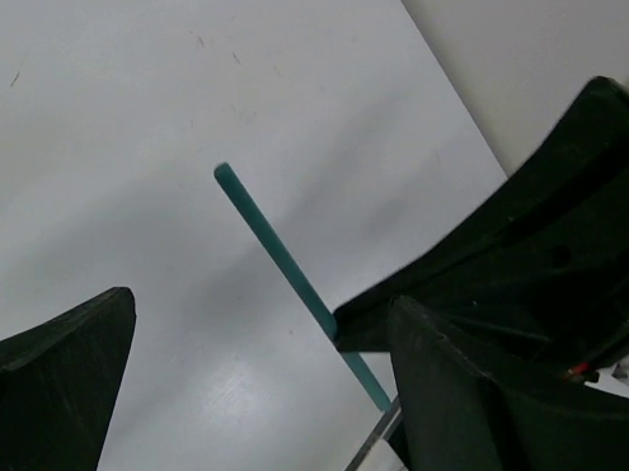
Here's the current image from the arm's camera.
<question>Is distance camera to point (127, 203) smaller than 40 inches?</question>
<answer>Yes</answer>
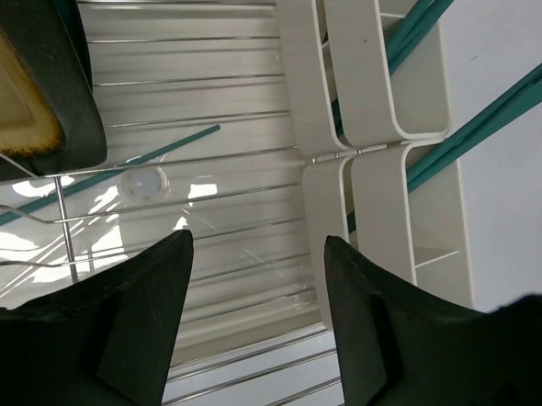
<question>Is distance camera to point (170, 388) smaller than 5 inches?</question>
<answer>No</answer>
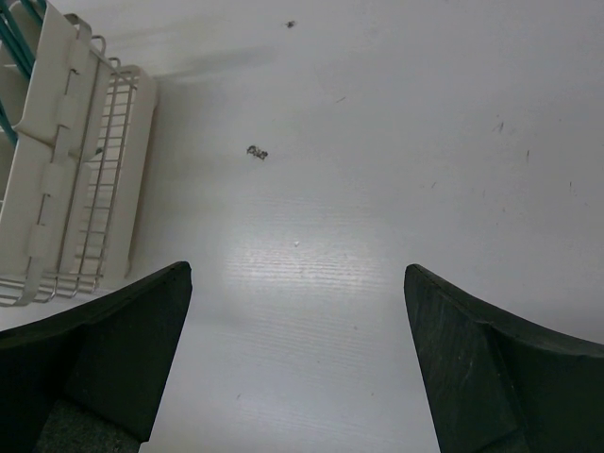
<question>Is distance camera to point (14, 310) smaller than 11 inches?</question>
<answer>No</answer>
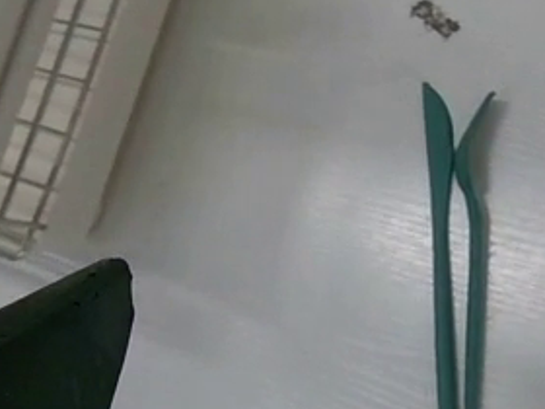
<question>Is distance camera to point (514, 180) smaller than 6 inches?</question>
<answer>No</answer>
